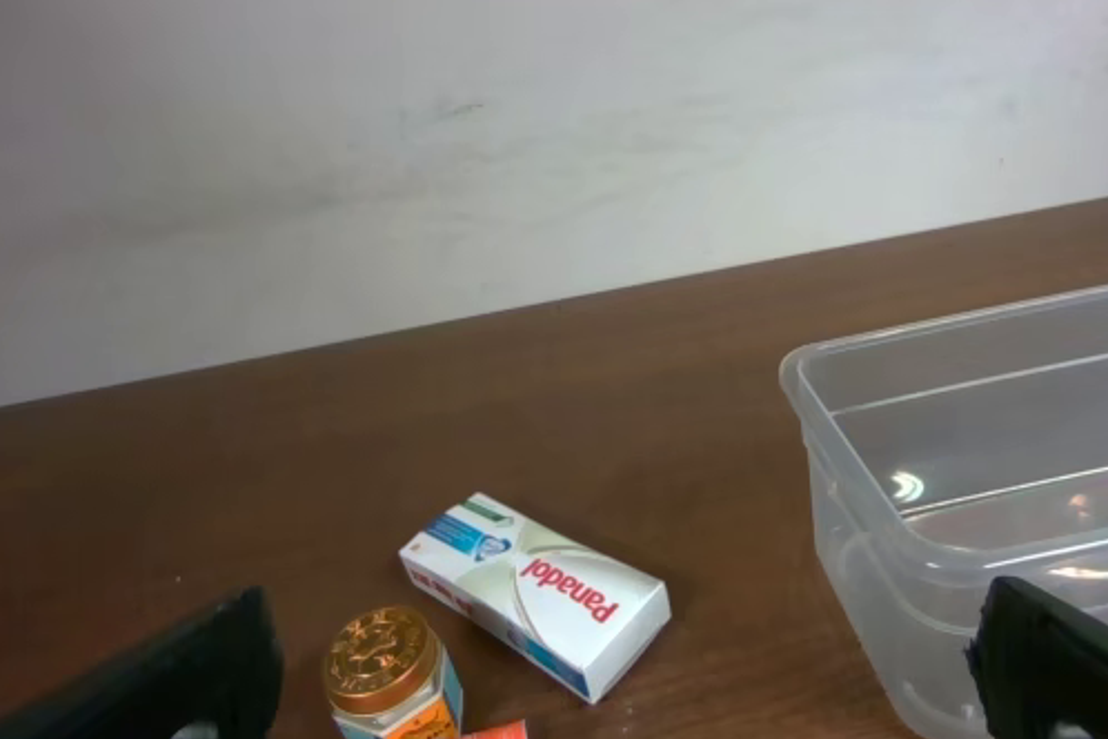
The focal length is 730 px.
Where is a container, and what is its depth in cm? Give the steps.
Pixel: (392, 682)
Edges: (330, 698), (450, 665)
Size in the image = sqrt((450 - 330)**2 + (698 - 665)**2) = 124 px
Actual size ~ 4.1 cm
Depth = focal length * actual size / size in the image = 730 * 4.1 / 124 = 24.1 cm
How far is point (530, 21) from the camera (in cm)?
52.6
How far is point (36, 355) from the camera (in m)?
0.587
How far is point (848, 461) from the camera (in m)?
0.242
